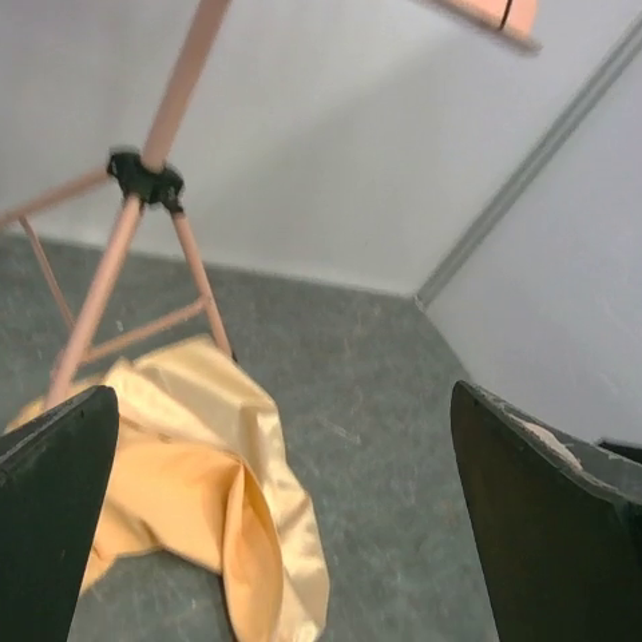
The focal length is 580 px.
Relative to the end effector, the cloth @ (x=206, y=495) falls on the left.
From where the picture was taken, the cloth is about 21.8 inches away.
